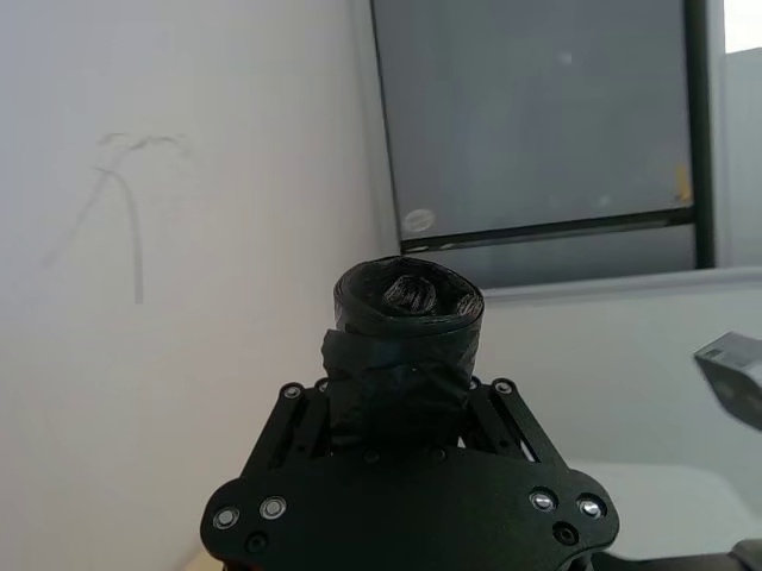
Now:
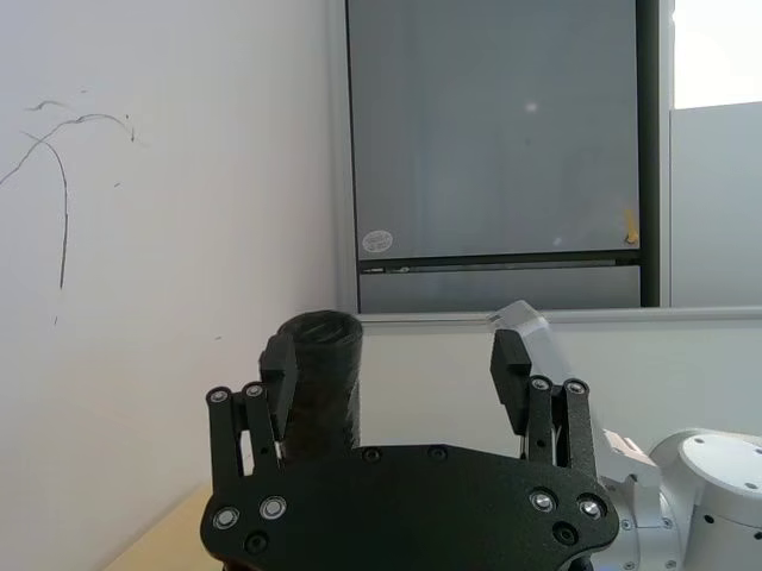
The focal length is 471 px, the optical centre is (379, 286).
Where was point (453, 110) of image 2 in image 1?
[486, 80]
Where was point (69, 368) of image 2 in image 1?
[154, 374]
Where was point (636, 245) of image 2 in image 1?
[689, 203]
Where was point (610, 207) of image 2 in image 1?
[658, 166]
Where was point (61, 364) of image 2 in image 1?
[147, 372]
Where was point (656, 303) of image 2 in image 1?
[713, 263]
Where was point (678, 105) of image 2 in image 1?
[729, 49]
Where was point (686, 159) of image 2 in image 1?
[742, 107]
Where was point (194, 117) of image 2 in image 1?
[237, 124]
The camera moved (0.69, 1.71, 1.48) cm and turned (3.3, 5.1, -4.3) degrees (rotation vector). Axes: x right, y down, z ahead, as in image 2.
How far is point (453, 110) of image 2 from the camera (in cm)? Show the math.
Match in image 1: (486, 80)
Lens distortion: small
Without the rotation = (486, 80) rotated by (-3.3, -5.1, 4.3) degrees = (454, 121)
Shift in y = 121 − 110 = 11 px
Pixels from centre = 121 − 286 = -165 px
Depth = (focal length × move down − pixels from centre × move ahead) / shift = (471 × 1.71 − (-165) × 1.48) / 11 = (805.41 − (-244.2)) / 11 = 1049.61 / 11 = 95.4 cm
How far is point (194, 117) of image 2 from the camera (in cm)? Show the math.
Match in image 1: (237, 124)
Lens distortion: small
Without the rotation = (237, 124) rotated by (-3.3, -5.1, 4.3) degrees = (205, 138)
Shift in y = 138 − 117 = 21 px
Pixels from centre = 138 − 286 = -148 px
Depth = (focal length × move down − pixels from centre × move ahead) / shift = (471 × 1.71 − (-148) × 1.48) / 21 = (805.41 − (-219.04)) / 21 = 1024.45 / 21 = 48.8 cm
